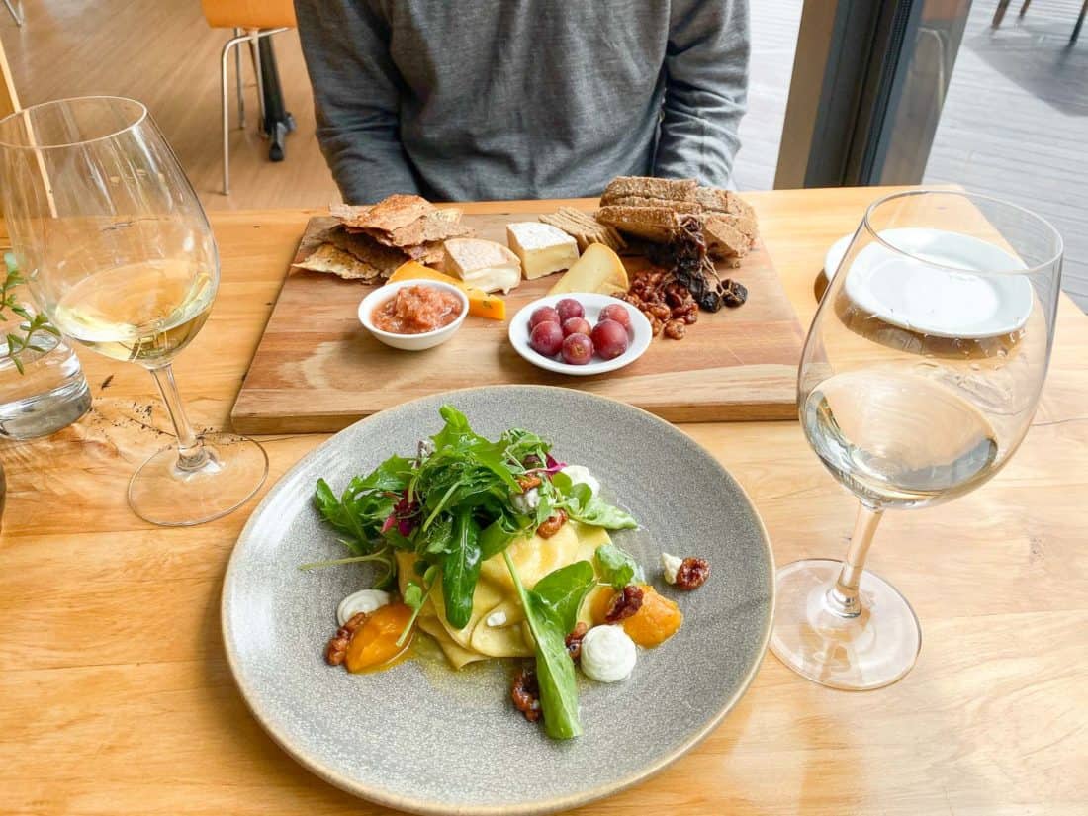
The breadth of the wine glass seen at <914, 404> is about 3.8 inches.
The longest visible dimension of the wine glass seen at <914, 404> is 8.4 inches.
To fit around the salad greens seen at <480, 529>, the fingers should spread 4.5 inches.
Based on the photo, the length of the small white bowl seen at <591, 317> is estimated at 3.7 inches.
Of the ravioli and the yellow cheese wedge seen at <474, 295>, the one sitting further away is the yellow cheese wedge.
